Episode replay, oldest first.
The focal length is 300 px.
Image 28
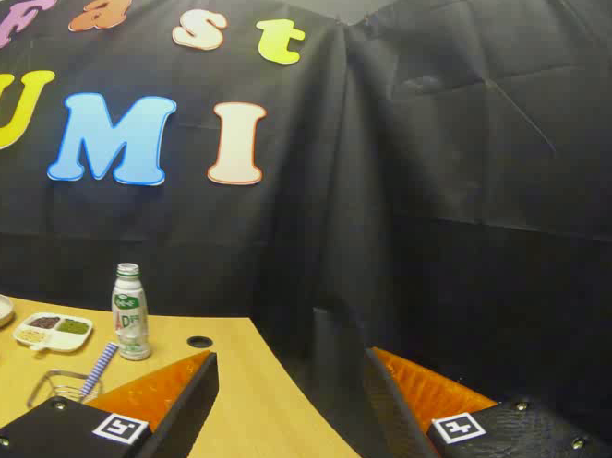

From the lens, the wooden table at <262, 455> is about 24 centimeters away.
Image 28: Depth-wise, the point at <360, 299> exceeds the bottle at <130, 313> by 37 centimeters.
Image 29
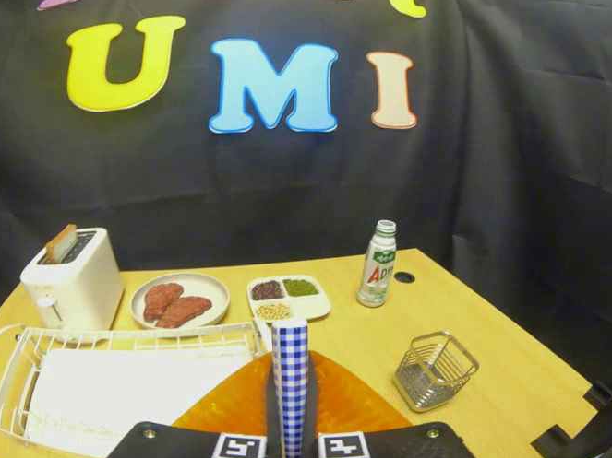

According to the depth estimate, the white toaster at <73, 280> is 35 centimeters from the camera.
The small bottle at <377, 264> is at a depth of 55 centimeters.
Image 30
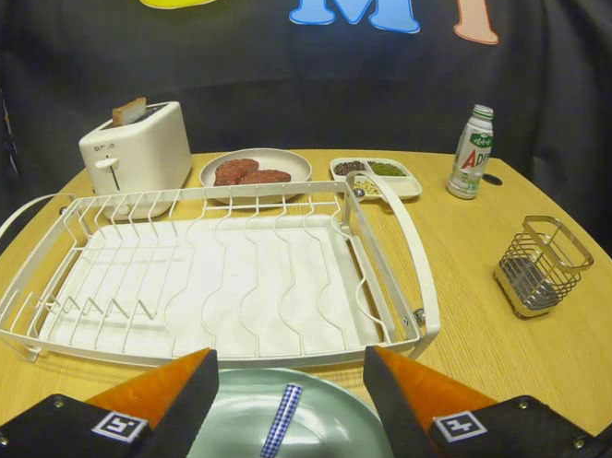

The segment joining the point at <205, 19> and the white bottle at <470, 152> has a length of 69 centimeters.
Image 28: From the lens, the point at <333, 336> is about 82 centimeters away.
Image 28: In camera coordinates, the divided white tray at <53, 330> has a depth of 40 centimeters.
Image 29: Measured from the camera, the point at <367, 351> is 46 centimeters away.
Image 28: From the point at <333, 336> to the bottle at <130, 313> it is 58 centimeters.
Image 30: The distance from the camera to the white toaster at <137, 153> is 36 centimeters.
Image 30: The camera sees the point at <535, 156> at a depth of 79 centimeters.
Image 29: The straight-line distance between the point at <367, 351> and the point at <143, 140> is 74 centimeters.
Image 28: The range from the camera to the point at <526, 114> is 51 centimeters.
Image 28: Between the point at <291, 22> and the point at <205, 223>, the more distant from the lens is the point at <291, 22>.
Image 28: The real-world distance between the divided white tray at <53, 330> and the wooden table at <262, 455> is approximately 47 centimeters.
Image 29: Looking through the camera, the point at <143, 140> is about 65 centimeters away.
